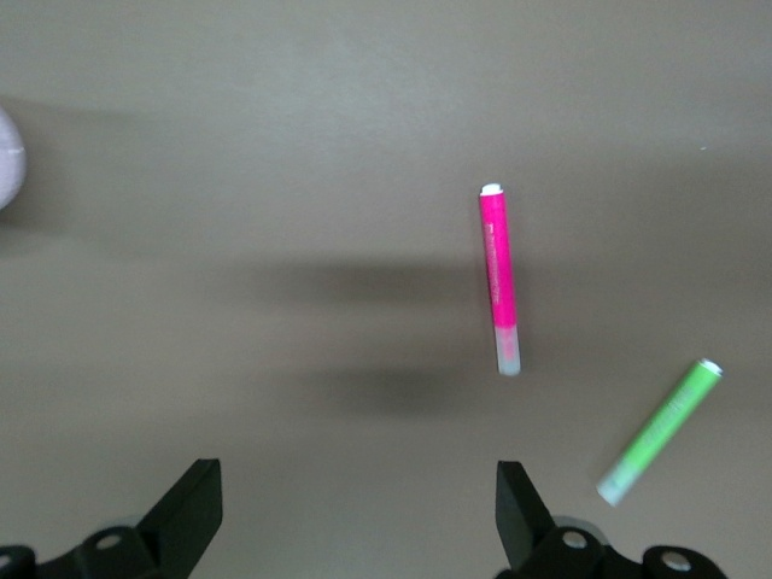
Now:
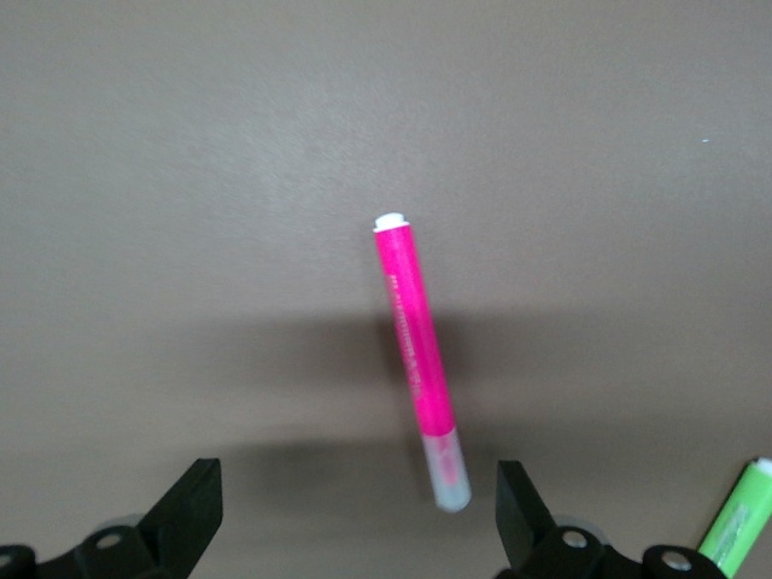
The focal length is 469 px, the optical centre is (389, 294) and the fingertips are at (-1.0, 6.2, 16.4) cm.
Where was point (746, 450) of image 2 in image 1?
[695, 353]
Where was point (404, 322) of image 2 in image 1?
[494, 255]
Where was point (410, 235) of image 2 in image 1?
[504, 200]
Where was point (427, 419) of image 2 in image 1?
[500, 315]
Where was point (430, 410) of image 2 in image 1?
[503, 310]
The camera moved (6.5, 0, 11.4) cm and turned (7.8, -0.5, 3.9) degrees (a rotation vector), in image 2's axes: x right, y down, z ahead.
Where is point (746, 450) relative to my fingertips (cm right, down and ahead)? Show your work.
Same point in image 1: (695, 353)
Lens distortion: small
Without the rotation = (695, 353) rotated by (-7.8, 0.5, -3.9) degrees = (714, 398)
Disparity in y = 398 - 450 = -52 px
Pixels from centre = 398 - 294 = 104 px
Depth = (focal length × move down - pixels from centre × move ahead) / disparity = (469 × 0 - 104 × 11.4) / (-52) = (0 - 1185.6) / (-52) = -1185.6 / (-52) = 22.8 cm
Right of the camera ≈ 17.5 cm
Down from the camera ≈ 7.7 cm
Offset = (right, down, depth) - fingertips = (17.5, 7.7, 22.8) - (-1.0, 6.2, 16.4) = (18.5, 1.5, 6.4) cm
Between the fingers? no
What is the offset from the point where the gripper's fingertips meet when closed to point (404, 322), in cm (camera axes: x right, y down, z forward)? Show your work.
Same point in image 1: (494, 255)
Lens distortion: small
Without the rotation = (494, 255) rotated by (-7.8, 0.5, -3.9) degrees = (497, 312)
Disparity in x = 497 - 404 = 93 px
Pixels from centre = 497 - 389 = 108 px
Depth = (focal length × move right - pixels from centre × move ahead) / disparity = (469 × 6.5 - 108 × 11.4) / 93 = (3048.5 - 1231.2) / 93 = 1817.3 / 93 = 19.5 cm
Right of the camera = (x - centre x) × depth / focal length = (404 - 389) × 19.5 / 469 = 0.6 cm
Down from the camera = (y - centre y) × depth / focal length = (322 - 294) × 19.5 / 469 = 1.2 cm
Offset = (right, down, depth) - fingertips = (0.6, 1.2, 19.5) - (-1.0, 6.2, 16.4) = (1.6, -5.0, 3.1) cm
Between the fingers? no
